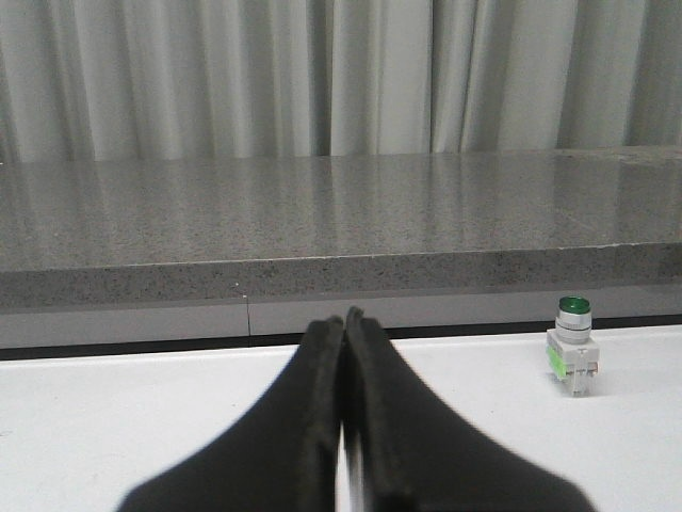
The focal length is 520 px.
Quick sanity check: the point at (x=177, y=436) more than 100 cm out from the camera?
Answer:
No
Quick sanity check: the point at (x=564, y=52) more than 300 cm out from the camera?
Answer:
No
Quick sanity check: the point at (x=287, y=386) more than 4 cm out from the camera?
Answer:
Yes
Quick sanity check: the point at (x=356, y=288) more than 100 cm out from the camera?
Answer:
No
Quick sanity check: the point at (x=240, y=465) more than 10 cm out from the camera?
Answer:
No
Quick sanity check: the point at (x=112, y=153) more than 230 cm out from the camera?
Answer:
No
